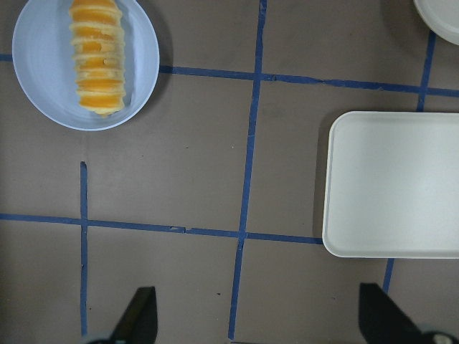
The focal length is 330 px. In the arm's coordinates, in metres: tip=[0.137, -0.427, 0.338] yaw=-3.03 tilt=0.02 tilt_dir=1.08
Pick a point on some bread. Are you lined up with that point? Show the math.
Bread: at (97, 41)
Going straight down, the gripper lands at: (242, 181)
Error right in the image ≈ -0.179 m
Error up in the image ≈ 0.193 m
Image right, in the arm's axes = (cos(yaw), sin(yaw)) = (cos(-3.03), sin(-3.03)) = (-0.994, -0.111)
Image up, in the arm's axes = (-sin(yaw), cos(yaw)) = (0.111, -0.994)
Move = error right × image right + error up × image up = -0.179 × (-0.994, -0.111) + 0.193 × (0.111, -0.994) = (0.199, -0.172) m
New position = tip + move = (0.137, -0.427) + (0.199, -0.172) = (0.336, -0.599) m
Length of the move = √(0.199² + (-0.172)²) = 0.263 m
Lined up (within 0.02 m)? 0.263 ≥ 0.02, so no
